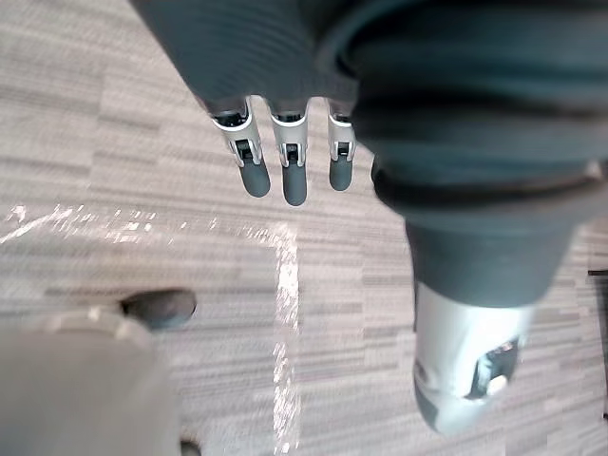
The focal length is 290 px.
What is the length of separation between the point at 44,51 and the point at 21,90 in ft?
0.257

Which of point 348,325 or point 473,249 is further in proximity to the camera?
point 348,325

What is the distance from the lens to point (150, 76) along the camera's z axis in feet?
1.737

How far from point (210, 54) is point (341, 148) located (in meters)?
0.102

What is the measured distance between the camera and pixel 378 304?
2.220 feet

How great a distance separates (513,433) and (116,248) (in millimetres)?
1140

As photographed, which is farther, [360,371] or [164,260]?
[360,371]

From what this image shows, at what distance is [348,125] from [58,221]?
0.518 metres

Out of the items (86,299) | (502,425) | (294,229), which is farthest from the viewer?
(502,425)

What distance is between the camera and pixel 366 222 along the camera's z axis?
69.2 centimetres

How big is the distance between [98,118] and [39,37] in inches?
6.18

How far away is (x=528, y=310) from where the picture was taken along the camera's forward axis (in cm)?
6.1

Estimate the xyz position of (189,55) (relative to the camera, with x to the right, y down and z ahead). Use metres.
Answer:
(-0.029, -0.043, 0.069)

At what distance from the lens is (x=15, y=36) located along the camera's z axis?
44.9cm

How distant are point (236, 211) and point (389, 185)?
52.4 cm

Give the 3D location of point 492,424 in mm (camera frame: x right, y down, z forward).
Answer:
(511, 534, 809)

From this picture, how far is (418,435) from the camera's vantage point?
684mm

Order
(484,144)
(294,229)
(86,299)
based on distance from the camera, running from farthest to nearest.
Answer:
1. (294,229)
2. (86,299)
3. (484,144)

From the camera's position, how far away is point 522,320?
62mm

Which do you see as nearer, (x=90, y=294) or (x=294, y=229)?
(x=90, y=294)

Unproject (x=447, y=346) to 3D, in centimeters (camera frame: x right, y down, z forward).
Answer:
(3.2, 2.6, 6.9)

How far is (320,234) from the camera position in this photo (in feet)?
2.075

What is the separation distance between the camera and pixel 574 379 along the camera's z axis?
1.035 metres
